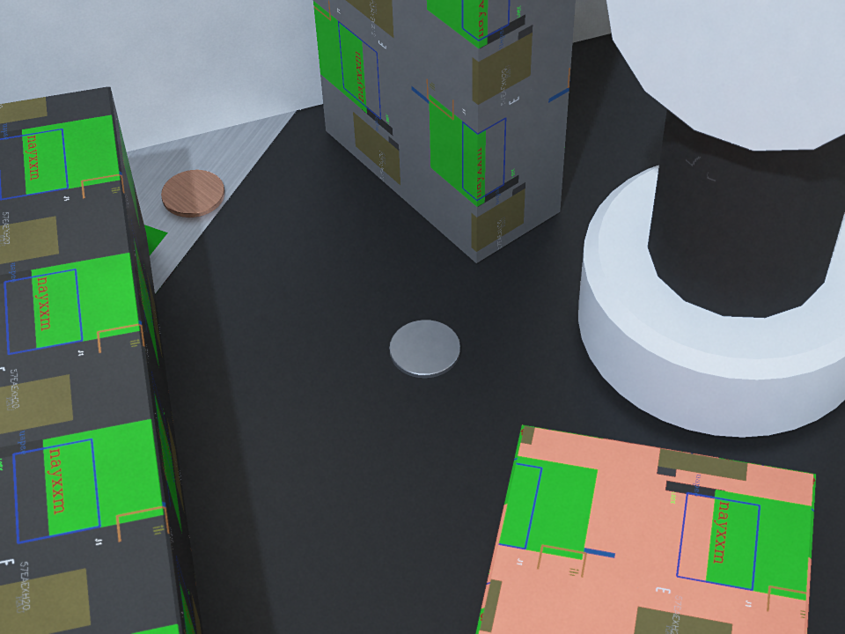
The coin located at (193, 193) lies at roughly 48.5 cm from the camera.
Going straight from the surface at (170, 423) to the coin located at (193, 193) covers 10.6 cm.
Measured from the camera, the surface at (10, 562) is 32.1 cm away.
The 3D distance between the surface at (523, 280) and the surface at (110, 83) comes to 15.3 cm.
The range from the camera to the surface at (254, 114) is 51.0 cm.
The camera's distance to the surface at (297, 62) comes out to 49.9 cm.
